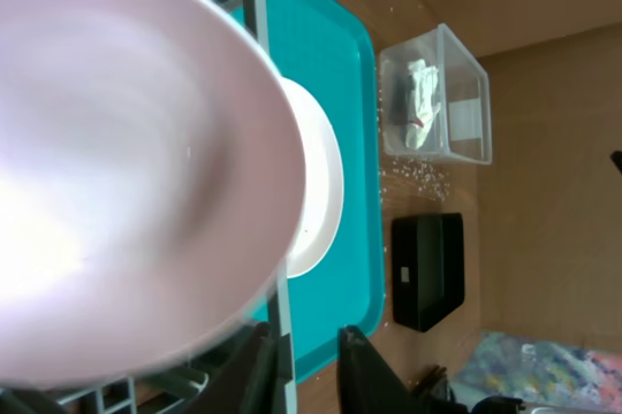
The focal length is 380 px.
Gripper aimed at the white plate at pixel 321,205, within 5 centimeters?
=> No
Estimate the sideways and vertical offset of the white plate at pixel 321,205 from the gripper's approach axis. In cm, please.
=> You'd move 1.5 centimeters right and 10.8 centimeters down.
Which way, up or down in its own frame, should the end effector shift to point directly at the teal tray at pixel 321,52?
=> Move up.
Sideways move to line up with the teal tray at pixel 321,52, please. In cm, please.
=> Roughly 1.5 centimeters right.
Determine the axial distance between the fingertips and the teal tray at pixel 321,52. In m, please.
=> Estimated 0.403 meters.
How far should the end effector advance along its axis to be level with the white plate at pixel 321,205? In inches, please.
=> 12.0 inches or so.
